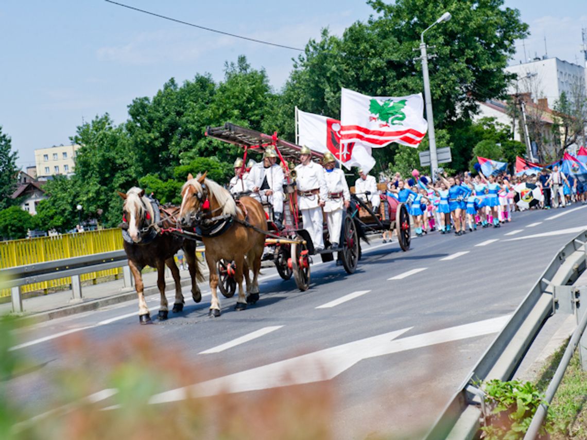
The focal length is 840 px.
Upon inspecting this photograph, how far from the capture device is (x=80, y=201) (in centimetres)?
7219

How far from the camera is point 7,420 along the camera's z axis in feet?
2.88

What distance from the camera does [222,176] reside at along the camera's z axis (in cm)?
4816

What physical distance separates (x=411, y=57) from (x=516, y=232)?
25.6m

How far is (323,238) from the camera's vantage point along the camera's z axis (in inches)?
555

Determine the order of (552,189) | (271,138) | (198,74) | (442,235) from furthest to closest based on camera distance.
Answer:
(198,74), (552,189), (442,235), (271,138)

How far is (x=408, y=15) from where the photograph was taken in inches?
1863

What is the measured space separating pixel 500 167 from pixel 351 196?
27110 mm

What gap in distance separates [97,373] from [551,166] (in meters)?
41.9

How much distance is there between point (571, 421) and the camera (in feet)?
15.2

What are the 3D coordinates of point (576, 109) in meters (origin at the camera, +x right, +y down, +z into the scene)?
(26.19, -10.20, 77.81)

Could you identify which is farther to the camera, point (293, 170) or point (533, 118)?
point (533, 118)

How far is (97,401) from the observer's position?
3.41 ft

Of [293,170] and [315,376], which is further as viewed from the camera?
[293,170]

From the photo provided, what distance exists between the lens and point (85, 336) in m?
1.13

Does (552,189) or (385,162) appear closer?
(552,189)

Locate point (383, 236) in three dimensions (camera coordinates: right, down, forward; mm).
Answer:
(2579, 485, 23984)

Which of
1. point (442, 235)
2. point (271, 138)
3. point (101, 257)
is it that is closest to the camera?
point (271, 138)

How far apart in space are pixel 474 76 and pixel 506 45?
3.57 meters

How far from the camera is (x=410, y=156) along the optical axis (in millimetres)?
42000

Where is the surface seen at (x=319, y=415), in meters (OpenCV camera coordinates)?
(0.03, 0.24, 1.03)

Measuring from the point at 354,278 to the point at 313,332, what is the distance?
5618 mm

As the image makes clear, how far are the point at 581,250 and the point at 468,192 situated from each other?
17.9 m
